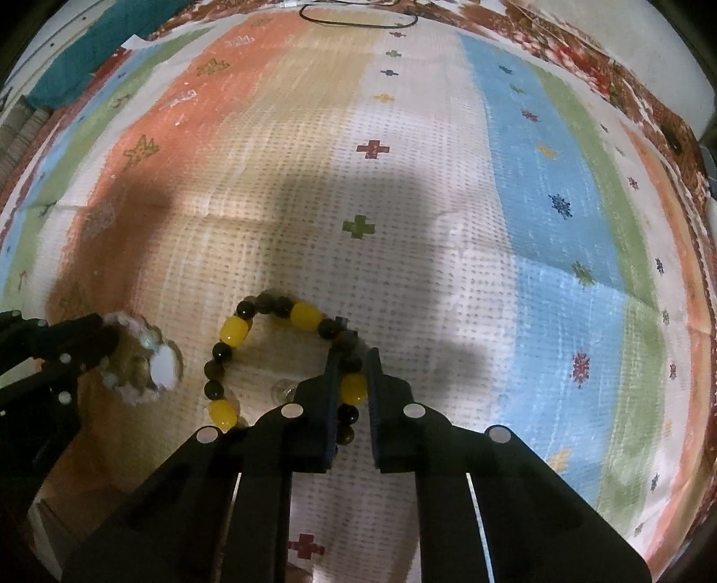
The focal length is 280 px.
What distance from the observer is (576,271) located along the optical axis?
0.136 m

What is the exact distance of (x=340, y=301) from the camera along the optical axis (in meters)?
0.126

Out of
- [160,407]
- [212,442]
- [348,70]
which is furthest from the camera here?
[348,70]

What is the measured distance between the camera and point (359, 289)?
0.128 metres

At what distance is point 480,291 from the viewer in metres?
0.128

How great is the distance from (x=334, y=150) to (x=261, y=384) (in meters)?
0.137

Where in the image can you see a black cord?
[358, 17]

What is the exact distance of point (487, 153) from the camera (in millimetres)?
162

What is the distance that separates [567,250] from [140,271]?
267mm

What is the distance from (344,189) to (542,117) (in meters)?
0.237

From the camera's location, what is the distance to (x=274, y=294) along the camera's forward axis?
125 millimetres

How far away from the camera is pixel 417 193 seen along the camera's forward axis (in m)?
0.145

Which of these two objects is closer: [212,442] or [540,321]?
[212,442]

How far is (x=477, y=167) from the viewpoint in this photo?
156 millimetres

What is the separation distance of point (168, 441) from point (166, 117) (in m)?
0.250

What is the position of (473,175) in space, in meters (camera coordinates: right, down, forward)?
(0.074, -0.076, 0.154)

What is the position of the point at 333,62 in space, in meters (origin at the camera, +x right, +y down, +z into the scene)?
(-0.023, -0.217, 0.190)

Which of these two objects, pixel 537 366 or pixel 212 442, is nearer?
pixel 212 442
